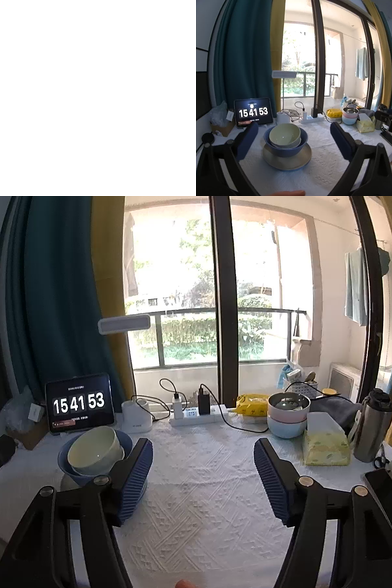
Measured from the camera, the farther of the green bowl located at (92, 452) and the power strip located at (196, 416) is the power strip.
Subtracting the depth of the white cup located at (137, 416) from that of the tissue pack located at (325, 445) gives -9.6 inches.
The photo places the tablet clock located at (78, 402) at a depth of 23.3 inches.
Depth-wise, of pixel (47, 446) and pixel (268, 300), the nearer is pixel (47, 446).
